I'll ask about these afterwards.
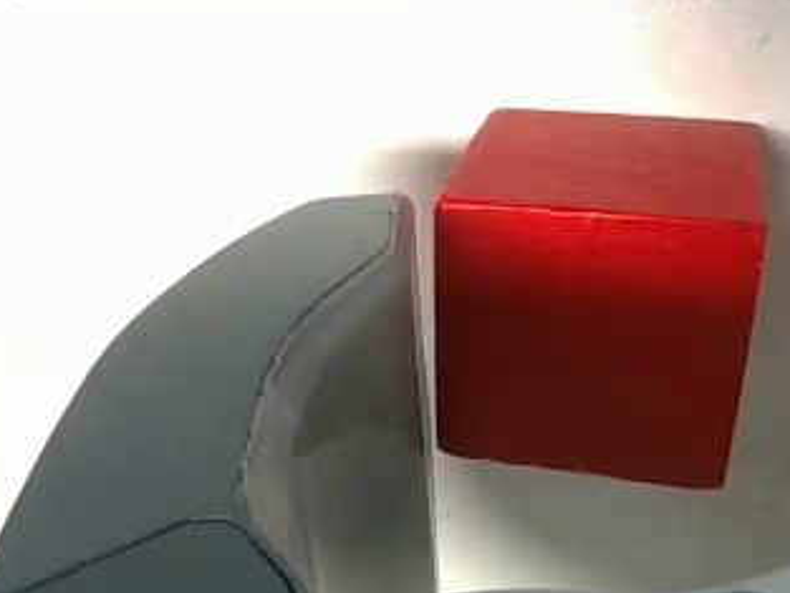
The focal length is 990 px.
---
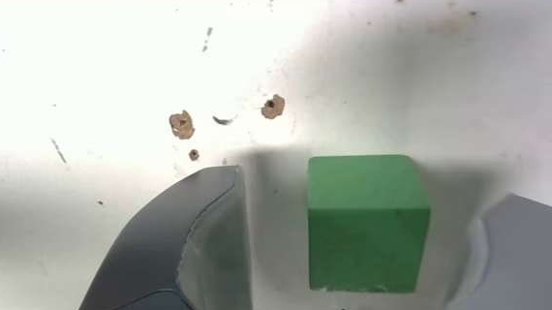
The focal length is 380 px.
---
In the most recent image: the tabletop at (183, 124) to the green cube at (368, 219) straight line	8.6 centimetres
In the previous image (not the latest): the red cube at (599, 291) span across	4.0 centimetres
